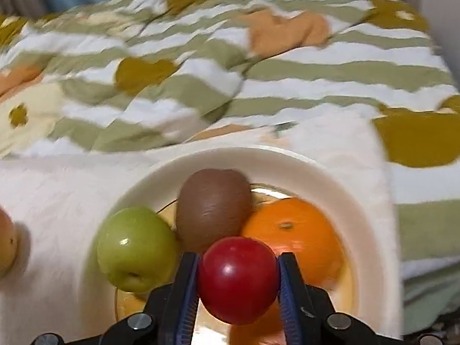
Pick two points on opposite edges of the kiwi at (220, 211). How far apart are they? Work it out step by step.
Actual span ≈ 4.9 cm
Endpoints: (175, 211), (252, 211)
Apparent span = 252 - 175 = 77 px
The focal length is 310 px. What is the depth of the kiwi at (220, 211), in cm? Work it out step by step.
Depth = focal length · actual span / apparent span = 310 · 4.9 / 77 = 19.7 cm
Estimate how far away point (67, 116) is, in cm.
64.8
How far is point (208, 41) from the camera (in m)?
0.631
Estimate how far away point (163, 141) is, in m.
0.511
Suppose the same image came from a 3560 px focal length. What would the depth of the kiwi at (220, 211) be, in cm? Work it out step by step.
Depth = focal length · actual span / apparent span = 3560 · 4.9 / 77 = 226.5 cm
